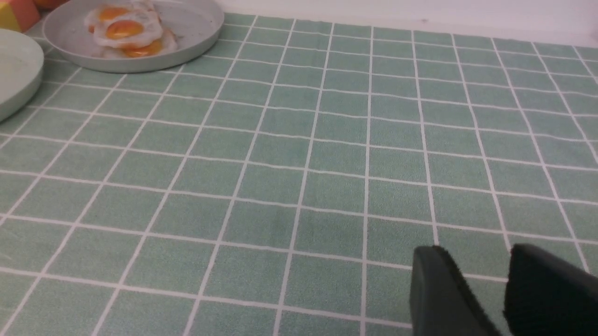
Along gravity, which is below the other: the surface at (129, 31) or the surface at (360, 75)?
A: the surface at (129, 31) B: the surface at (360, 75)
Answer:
B: the surface at (360, 75)
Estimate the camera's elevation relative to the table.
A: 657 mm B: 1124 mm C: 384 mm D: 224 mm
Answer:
D: 224 mm
